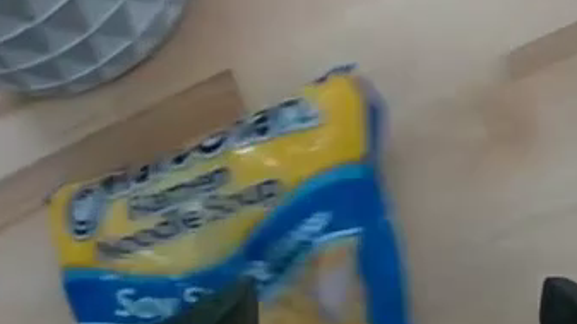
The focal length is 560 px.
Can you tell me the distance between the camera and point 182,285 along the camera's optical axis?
175 millimetres

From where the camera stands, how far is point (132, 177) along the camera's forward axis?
190 millimetres

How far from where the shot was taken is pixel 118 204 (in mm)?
185

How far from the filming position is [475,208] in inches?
7.57

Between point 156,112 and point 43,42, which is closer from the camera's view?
point 43,42

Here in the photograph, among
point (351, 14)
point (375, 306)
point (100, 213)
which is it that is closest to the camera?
point (375, 306)

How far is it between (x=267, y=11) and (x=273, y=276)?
0.117m

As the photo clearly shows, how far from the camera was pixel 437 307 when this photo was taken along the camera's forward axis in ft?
0.615

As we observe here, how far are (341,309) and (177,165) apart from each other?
0.071 metres

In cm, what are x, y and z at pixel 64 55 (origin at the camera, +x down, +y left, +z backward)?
(-3.9, 8.2, -21.7)

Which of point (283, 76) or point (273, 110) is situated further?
point (283, 76)

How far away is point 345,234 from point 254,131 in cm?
4.4

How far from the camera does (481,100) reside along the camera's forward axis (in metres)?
0.202

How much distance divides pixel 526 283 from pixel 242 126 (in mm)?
110

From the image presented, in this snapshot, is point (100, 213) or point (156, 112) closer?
point (100, 213)

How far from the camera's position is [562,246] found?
0.181m

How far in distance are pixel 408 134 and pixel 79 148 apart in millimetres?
136

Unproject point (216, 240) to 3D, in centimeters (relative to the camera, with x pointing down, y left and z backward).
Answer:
(2.5, 2.2, -17.4)

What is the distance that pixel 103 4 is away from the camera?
207 millimetres

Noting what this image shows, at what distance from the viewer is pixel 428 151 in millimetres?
202

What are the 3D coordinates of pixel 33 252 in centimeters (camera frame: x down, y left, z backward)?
(3.8, 10.3, -23.6)

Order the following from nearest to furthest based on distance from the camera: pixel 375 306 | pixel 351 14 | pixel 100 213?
pixel 375 306, pixel 100 213, pixel 351 14

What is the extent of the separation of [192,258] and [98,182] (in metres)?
0.045
